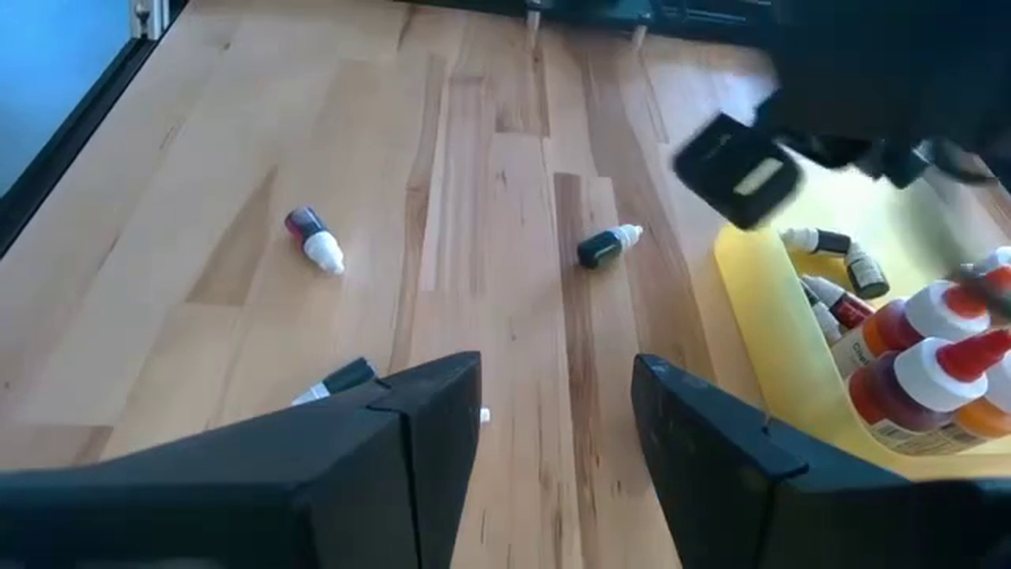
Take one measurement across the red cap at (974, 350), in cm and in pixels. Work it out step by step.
Real span: about 1.4 cm
Edge pixels: (970, 337), (982, 373)
Apparent span = sqrt((982 - 970)^2 + (373 - 337)^2) = 38 px
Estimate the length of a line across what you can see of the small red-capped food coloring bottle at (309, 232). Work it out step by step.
Real span: about 4.8 cm
Edge pixels: (292, 210), (341, 273)
Apparent span = sqrt((341 - 292)^2 + (273 - 210)^2) = 80 px
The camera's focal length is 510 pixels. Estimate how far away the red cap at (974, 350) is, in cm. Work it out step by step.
Depth = focal length * real span / apparent span = 510 * 1.4 / 38 = 18.8 cm
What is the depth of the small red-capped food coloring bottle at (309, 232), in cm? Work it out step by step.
Depth = focal length * real span / apparent span = 510 * 4.8 / 80 = 30.6 cm
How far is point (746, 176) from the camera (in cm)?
22.1
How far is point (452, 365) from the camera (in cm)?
9.8
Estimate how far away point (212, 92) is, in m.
0.38
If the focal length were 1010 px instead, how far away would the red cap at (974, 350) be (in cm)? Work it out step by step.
Depth = focal length * real span / apparent span = 1010 * 1.4 / 38 = 37.2 cm
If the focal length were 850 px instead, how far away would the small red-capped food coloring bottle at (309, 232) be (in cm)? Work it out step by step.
Depth = focal length * real span / apparent span = 850 * 4.8 / 80 = 51.0 cm
